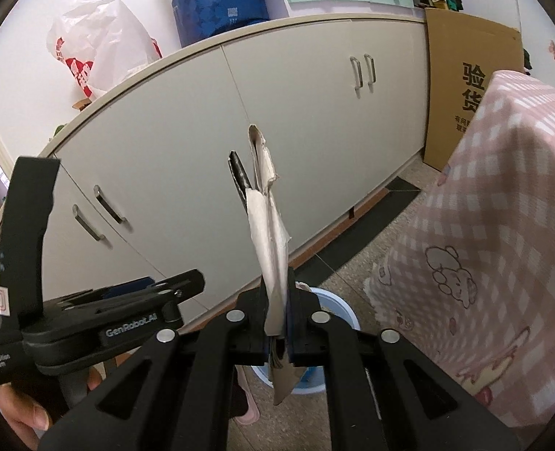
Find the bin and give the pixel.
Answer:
(344, 313)

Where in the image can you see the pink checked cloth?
[495,210]

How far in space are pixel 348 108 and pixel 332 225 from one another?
0.449 metres

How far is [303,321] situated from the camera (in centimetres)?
8.0

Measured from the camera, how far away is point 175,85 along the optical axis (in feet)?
1.035

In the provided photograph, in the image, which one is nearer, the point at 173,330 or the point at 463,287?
the point at 173,330

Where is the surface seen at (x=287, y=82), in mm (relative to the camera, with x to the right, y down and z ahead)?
(23, -320, 429)

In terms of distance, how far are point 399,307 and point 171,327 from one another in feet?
1.185

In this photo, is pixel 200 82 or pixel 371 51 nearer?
pixel 200 82

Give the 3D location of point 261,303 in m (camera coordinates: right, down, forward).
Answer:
(-0.007, 0.033, 0.092)

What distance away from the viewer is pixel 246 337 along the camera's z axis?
2.88 inches

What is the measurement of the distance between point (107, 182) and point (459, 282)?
0.554 meters

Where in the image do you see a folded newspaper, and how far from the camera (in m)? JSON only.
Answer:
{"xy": [269, 247], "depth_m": 0.098}

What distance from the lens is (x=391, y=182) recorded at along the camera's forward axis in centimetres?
98.1

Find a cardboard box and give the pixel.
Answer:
[459, 82]

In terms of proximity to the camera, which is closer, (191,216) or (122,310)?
(122,310)

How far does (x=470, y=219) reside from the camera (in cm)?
12.0

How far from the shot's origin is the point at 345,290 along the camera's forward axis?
731mm

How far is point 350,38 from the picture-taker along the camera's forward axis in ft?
1.385

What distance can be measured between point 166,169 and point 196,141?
83 millimetres

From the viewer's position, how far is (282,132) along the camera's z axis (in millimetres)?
505
